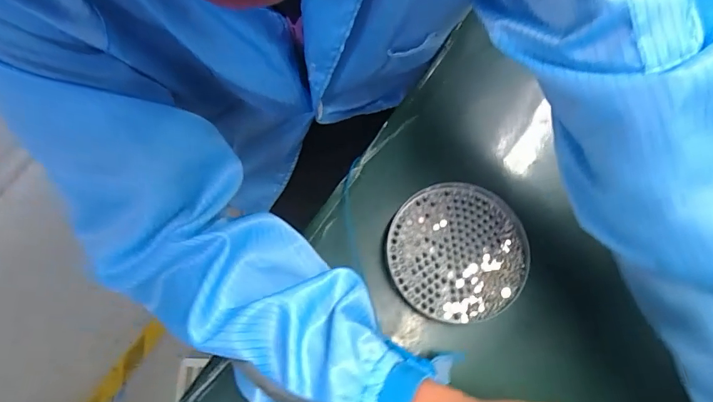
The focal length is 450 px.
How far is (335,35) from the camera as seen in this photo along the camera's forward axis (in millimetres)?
294

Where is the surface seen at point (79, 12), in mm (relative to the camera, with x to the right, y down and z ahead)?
(-153, -104, 245)

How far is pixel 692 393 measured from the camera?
0.868 feet

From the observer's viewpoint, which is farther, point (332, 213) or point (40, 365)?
point (40, 365)

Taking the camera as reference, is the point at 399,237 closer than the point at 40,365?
Yes

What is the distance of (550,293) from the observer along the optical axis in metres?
0.389

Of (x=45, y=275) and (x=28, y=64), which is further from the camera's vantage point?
(x=45, y=275)

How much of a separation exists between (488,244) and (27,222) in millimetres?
1243

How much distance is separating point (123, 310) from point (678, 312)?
1.355 meters

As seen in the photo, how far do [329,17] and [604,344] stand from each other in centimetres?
33.0

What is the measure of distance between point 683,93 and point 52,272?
1.382 meters

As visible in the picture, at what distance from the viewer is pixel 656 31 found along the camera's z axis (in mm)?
205

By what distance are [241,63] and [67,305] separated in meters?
1.153

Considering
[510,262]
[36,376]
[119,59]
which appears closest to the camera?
[119,59]

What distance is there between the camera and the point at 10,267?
3.573 ft

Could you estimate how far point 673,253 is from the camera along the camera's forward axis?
223 mm

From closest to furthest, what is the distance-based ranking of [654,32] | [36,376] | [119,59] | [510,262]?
[654,32]
[119,59]
[510,262]
[36,376]

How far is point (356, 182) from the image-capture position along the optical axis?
400 millimetres

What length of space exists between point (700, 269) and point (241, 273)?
272mm

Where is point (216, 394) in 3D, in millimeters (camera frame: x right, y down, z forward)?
(-110, 152, 351)

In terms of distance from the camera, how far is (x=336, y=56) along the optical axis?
0.309m

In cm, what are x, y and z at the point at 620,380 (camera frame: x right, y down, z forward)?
(20.6, 14.0, 34.8)

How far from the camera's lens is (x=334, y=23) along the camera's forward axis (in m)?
0.290
